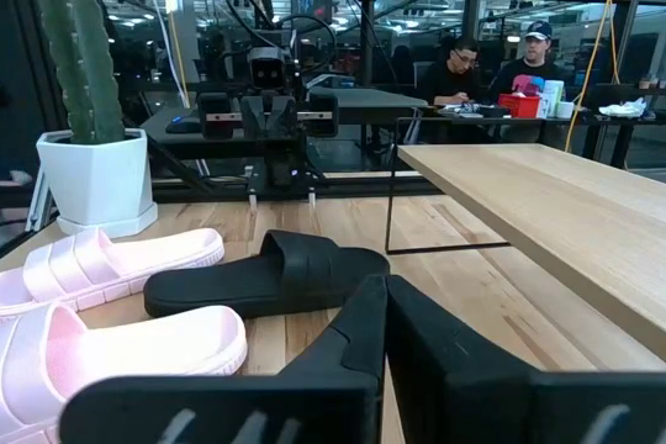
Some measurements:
Does the pink slide at (84, 270) sit sideways between the black slide at (306, 273) and the image's right edge?
Answer: No.
With image x growing to the right, if the target is the black slide at (306, 273) and the gripper is at the pink slide at (84, 270), is the error (target x minus gripper x) positive or negative?
Answer: Positive.
